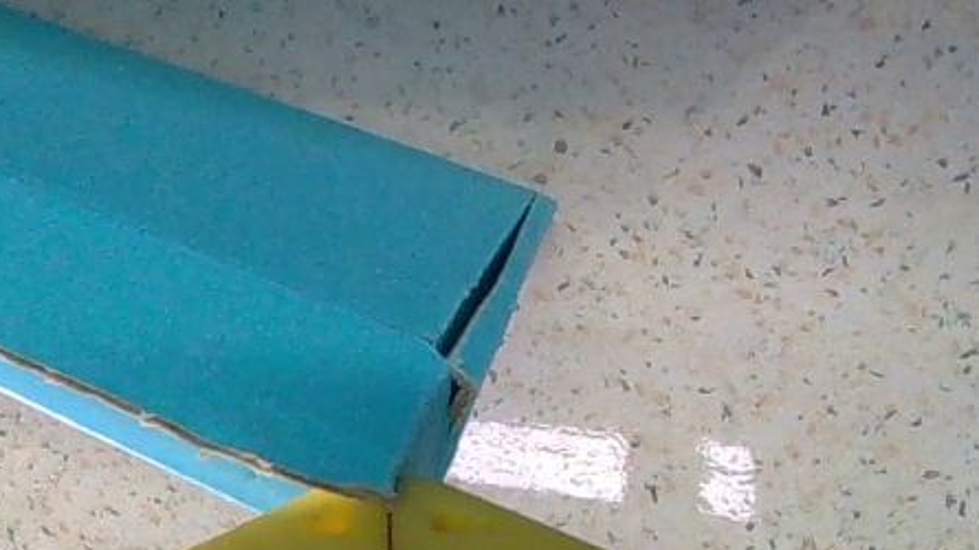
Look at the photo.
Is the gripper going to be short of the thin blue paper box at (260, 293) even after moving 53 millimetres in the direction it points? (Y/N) N.
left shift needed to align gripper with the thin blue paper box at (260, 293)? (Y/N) Y.
